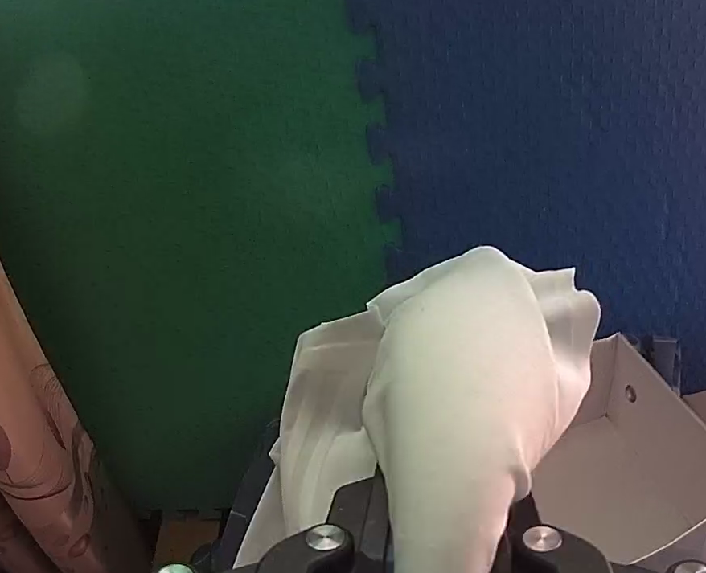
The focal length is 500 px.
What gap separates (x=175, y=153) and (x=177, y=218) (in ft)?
0.274

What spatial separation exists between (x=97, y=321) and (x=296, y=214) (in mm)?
338

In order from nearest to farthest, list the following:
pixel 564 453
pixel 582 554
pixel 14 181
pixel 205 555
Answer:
pixel 582 554 → pixel 564 453 → pixel 14 181 → pixel 205 555

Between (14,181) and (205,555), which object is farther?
(205,555)

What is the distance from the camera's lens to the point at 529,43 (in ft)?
1.585

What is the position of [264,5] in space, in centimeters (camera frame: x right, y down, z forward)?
(-10.5, -30.0, 46.5)

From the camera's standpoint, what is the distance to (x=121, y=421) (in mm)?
718

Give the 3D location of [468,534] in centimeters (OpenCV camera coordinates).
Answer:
(1.9, 4.3, 7.6)

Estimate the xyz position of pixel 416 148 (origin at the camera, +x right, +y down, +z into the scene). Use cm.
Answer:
(7.1, -16.1, 55.4)

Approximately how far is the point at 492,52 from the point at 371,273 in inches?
12.16

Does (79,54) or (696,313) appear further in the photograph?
(696,313)

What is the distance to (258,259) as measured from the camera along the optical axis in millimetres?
623

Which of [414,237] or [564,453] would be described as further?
[414,237]

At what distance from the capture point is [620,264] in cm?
60.9

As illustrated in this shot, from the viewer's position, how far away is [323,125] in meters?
0.544

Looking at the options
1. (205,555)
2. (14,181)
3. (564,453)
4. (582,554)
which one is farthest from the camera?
(205,555)

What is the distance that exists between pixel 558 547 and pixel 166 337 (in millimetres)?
665

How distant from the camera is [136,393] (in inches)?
27.50

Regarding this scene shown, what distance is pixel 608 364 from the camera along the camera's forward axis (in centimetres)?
45.8

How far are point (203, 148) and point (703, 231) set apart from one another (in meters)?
0.683

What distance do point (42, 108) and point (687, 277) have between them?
929 millimetres

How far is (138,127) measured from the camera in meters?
0.540

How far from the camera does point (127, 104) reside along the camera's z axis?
0.524 metres
